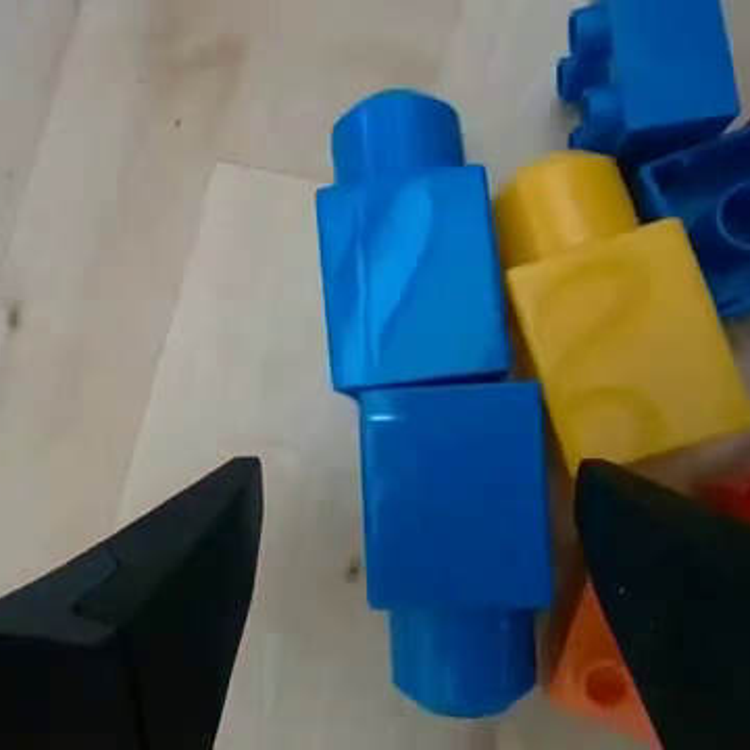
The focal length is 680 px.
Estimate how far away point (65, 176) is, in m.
0.163
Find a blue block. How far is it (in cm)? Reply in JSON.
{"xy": [644, 71], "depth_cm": 11.9}
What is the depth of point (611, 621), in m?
0.094
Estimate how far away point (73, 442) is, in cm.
15.3
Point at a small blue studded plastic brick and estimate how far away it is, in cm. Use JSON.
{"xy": [413, 282], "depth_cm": 11.8}
